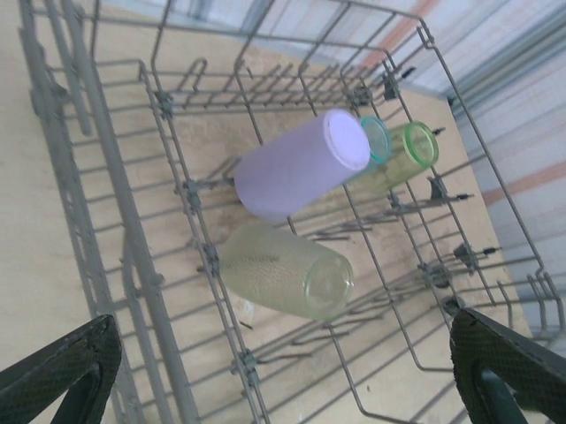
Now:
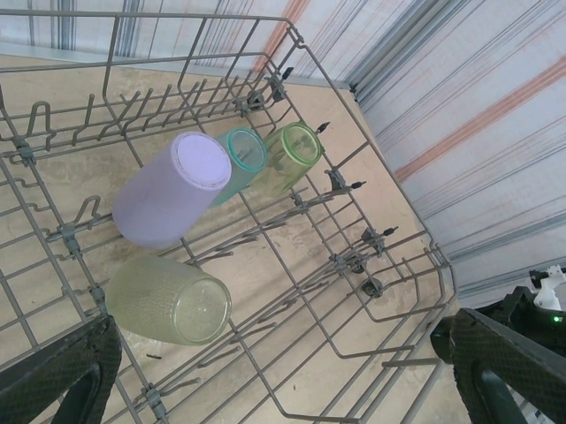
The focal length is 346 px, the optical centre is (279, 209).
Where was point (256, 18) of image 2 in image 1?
[393, 12]
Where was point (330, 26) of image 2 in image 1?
[448, 34]
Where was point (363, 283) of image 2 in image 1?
[446, 299]
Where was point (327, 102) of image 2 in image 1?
[426, 111]
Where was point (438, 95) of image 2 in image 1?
[549, 121]
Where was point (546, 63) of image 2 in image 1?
out of view
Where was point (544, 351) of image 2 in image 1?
on the gripper
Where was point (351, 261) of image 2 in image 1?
[437, 274]
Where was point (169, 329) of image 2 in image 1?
[297, 298]
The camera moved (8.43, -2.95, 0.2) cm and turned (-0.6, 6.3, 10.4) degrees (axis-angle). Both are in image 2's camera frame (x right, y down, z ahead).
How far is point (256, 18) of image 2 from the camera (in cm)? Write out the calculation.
Same point in image 1: (393, 12)
Lens distortion: small
Corrected for the turn = (393, 12) rotated by (0.6, -6.3, -10.4) degrees = (316, -2)
Parallax in x = 316 − 256 = 60 px
Pixels from centre = 316 − 279 = 37 px
Depth = (focal length × move right − pixels from centre × move ahead) ÷ parallax = (346 × 8.43 − 37 × 0.2) ÷ 60 = (2916.78 − 7.4) ÷ 60 = 2909.38 ÷ 60 = 48.5 cm
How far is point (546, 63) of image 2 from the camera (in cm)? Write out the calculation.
Same point in image 1: out of view, so can't triangulate
Depth by eye ≈ 58.6 cm
